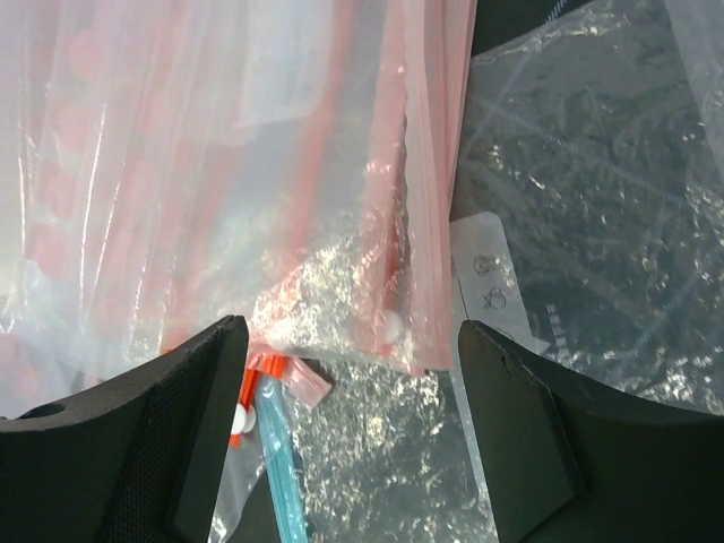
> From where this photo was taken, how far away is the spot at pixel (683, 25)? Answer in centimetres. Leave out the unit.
16.3
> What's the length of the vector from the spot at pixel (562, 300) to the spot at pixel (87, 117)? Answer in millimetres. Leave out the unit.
285
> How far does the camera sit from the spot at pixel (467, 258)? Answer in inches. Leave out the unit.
7.8
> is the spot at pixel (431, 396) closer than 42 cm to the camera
Yes
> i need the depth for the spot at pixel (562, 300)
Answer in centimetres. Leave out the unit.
18.2
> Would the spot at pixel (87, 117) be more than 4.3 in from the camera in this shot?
Yes
